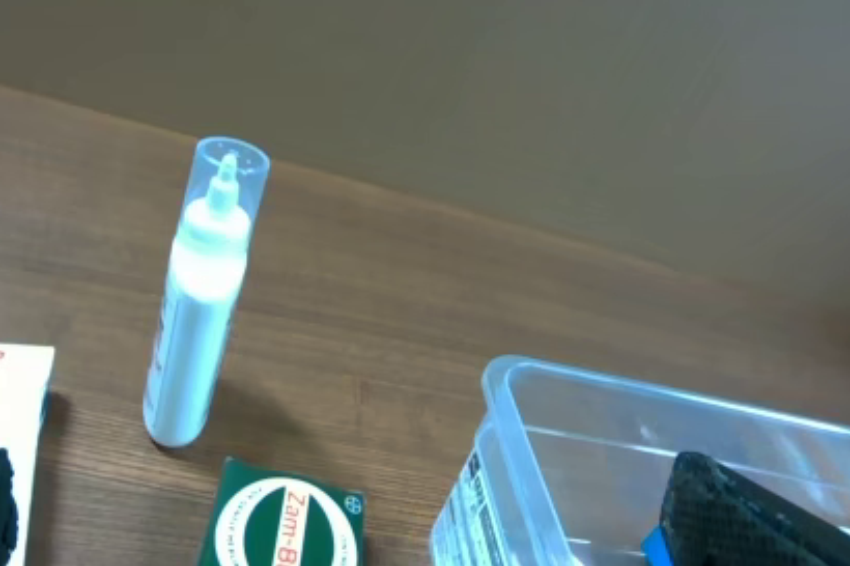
The sideways correction needed to align the end effector with the green Zam-Buk box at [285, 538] is 22mm left.
In the gripper's forward direction, the gap from the tips to the green Zam-Buk box measures 109mm.
For the fingers to point right at the green Zam-Buk box, the wrist-cam view says move down.
